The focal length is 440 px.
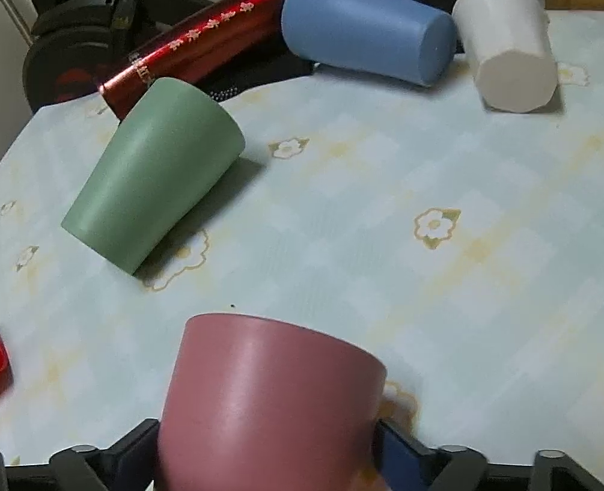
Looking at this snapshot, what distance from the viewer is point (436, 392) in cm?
16.2

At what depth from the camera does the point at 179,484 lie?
0.10 metres

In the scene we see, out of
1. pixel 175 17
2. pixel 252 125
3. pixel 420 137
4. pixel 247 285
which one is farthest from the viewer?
pixel 175 17

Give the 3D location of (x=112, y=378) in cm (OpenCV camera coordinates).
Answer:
(-9.9, 6.8, 21.4)

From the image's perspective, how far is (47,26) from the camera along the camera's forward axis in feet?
2.46

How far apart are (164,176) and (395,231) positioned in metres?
0.12

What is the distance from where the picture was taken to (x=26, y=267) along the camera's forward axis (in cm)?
30.7

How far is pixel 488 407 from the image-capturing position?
15.2 centimetres

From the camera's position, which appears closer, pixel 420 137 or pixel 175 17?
pixel 420 137

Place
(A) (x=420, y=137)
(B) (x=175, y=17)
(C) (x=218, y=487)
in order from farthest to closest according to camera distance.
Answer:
(B) (x=175, y=17) → (A) (x=420, y=137) → (C) (x=218, y=487)

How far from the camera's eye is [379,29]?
0.840 feet

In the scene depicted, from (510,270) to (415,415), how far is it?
0.08m

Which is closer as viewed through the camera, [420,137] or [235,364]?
[235,364]

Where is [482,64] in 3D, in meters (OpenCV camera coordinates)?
(0.098, -0.102, 0.220)

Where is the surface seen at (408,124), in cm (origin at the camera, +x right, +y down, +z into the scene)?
(6.4, -7.4, 26.1)

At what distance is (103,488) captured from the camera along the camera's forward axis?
2.73 inches

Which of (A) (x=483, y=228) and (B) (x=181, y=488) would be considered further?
(A) (x=483, y=228)

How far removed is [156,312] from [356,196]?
123mm

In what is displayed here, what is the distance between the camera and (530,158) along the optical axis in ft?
0.71

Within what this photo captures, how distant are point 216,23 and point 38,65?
77.5cm

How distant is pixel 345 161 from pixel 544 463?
7.98 inches

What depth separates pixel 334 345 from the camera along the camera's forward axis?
0.11 metres

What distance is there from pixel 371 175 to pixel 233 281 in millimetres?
93
